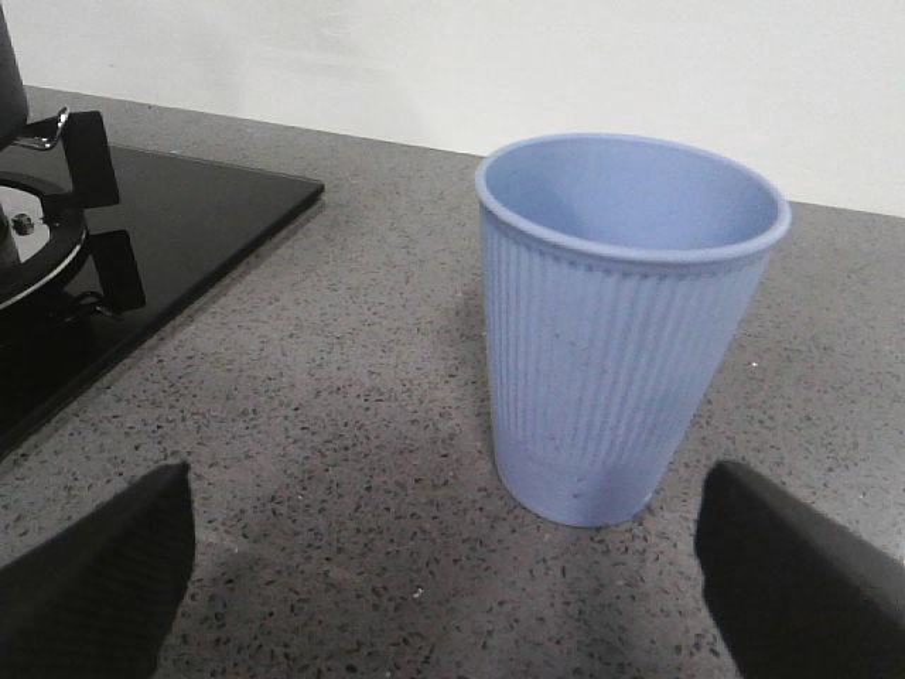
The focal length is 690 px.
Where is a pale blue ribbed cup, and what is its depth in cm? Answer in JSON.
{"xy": [689, 219], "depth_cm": 21.0}
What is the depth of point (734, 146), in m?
0.443
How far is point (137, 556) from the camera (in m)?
0.095
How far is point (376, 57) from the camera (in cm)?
48.5
